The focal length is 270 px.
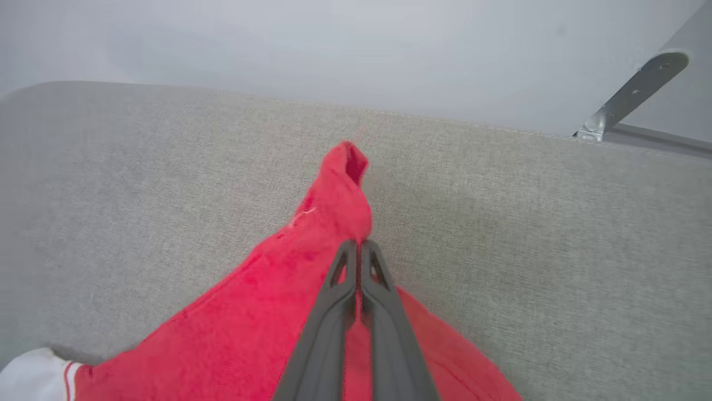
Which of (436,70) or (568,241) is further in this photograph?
(436,70)

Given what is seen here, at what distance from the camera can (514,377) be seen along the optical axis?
17.1cm

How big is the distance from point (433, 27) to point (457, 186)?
0.607 feet

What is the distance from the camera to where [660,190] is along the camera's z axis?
203mm

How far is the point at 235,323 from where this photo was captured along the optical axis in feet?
0.643

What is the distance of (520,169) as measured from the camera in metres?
0.219

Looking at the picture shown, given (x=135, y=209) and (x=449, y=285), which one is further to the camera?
(x=135, y=209)

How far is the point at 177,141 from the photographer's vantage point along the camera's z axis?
27.0 cm

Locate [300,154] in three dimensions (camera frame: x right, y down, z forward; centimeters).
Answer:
(-4.9, -4.1, 24.8)

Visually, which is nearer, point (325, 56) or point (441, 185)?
point (441, 185)

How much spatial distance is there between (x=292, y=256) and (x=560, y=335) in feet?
0.613

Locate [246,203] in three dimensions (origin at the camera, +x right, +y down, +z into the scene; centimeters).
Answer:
(-9.3, 0.3, 23.4)

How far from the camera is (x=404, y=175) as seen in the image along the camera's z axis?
0.229m

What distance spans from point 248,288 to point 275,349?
1.82 inches

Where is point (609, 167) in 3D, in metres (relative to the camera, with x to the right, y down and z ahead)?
(0.201, -0.025, 0.209)

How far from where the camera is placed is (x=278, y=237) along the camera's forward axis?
20.4 cm

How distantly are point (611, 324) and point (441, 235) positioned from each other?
0.124 metres

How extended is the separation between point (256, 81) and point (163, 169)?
0.234m

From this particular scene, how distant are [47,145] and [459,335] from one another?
46.8 cm

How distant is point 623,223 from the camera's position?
0.198 metres

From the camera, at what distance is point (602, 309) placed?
0.588ft

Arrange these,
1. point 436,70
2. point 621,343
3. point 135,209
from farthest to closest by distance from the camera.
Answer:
point 436,70, point 135,209, point 621,343

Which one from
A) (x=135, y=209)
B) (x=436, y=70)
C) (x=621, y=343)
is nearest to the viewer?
(x=621, y=343)
